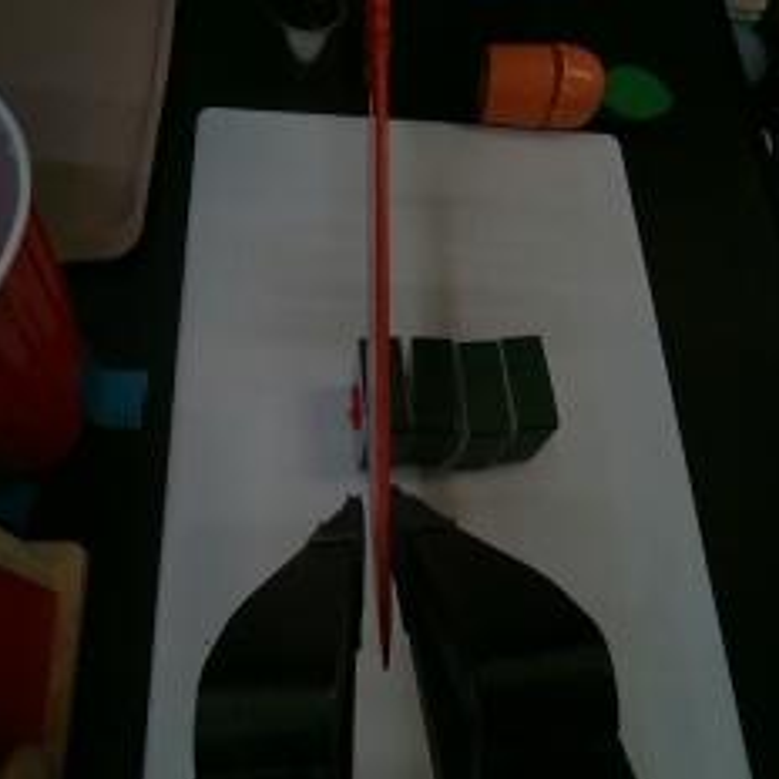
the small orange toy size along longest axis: 7.6 cm
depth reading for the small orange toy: 31.3 cm
